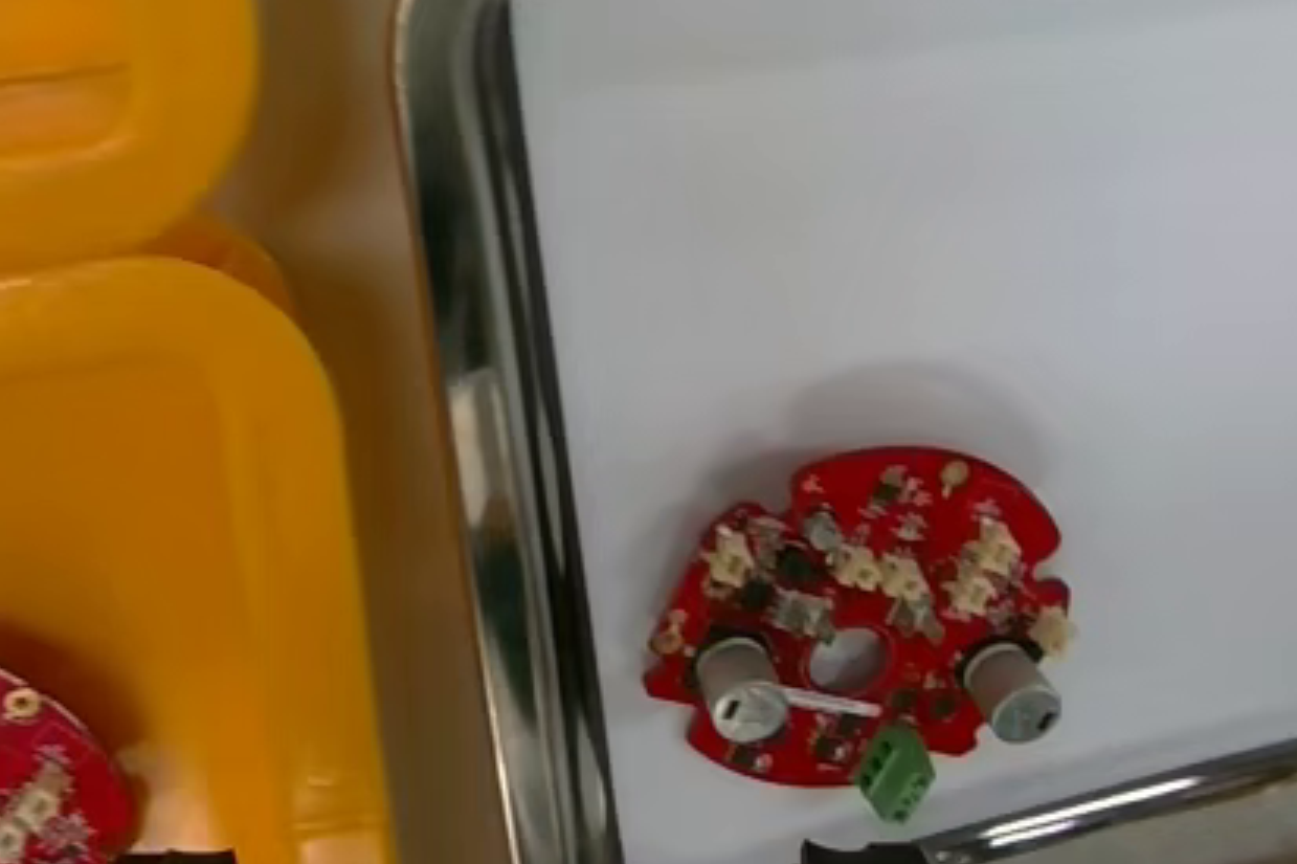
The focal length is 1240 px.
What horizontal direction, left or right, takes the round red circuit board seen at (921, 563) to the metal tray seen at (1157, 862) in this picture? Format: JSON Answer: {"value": "right"}
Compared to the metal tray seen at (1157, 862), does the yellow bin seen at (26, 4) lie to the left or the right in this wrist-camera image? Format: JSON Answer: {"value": "left"}
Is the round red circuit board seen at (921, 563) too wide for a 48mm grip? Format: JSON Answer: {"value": true}
